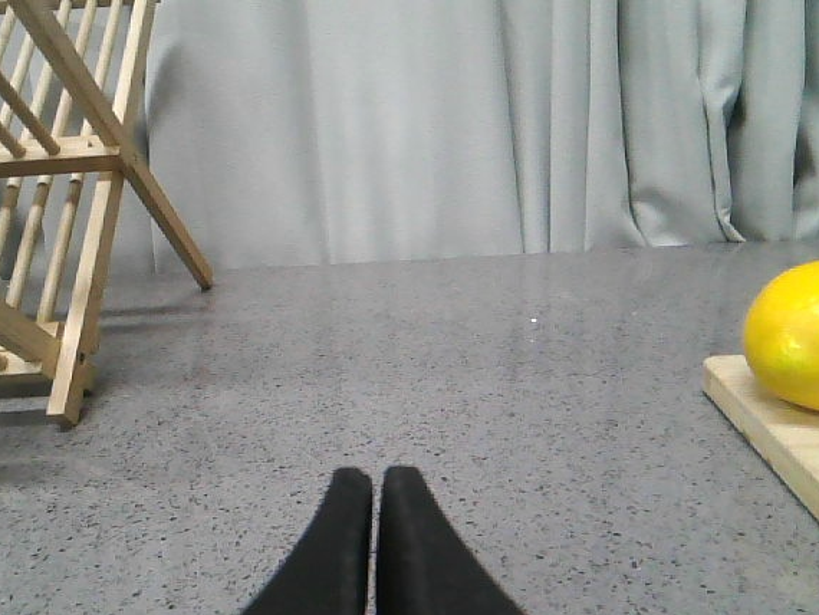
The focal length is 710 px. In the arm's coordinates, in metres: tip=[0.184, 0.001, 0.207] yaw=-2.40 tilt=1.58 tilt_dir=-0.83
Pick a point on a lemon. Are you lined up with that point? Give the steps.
Lemon: at (796, 335)
Going straight down, the gripper lands: below the picture
Error right in the picture ≈ 0.171 m
Error up in the picture ≈ 0.175 m
Picture right, in the arm's axes = (cos(yaw), sin(yaw)) = (cos(-2.40), sin(-2.40)) = (-0.737, -0.675)
Picture up, in the arm's axes = (-sin(yaw), cos(yaw)) = (0.675, -0.737)
Move = error right * picture right + error up * picture up = 0.171 * (-0.737, -0.675) + 0.175 * (0.675, -0.737) = (-0.008, -0.244) m
Target = tip + move = (0.184, 0.001) + (-0.008, -0.244) = (0.176, -0.243) m
Length of the move = sqrt((-0.008)^2 + (-0.244)^2) = 0.244 m
Lined up (within 0.02 m)? 0.244 >= 0.02, so no
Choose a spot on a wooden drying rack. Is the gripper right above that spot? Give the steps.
Wooden drying rack: at (35, 170)
Going straight down, the gripper lands: below the picture
Error right in the picture ≈ -0.219 m
Error up in the picture ≈ 0.377 m
Picture right, in the arm's axes = (cos(yaw), sin(yaw)) = (cos(-2.40), sin(-2.40)) = (-0.737, -0.675)
Picture up, in the arm's axes = (-sin(yaw), cos(yaw)) = (0.675, -0.737)
Move = error right * picture right + error up * picture up = -0.219 * (-0.737, -0.675) + 0.377 * (0.675, -0.737) = (0.416, -0.130) m
Target = tip + move = (0.184, 0.001) + (0.416, -0.130) = (0.600, -0.129) m
Length of the move = sqrt(0.416^2 + (-0.130)^2) = 0.436 m
Lined up (within 0.02 m)? 0.436 >= 0.02, so no
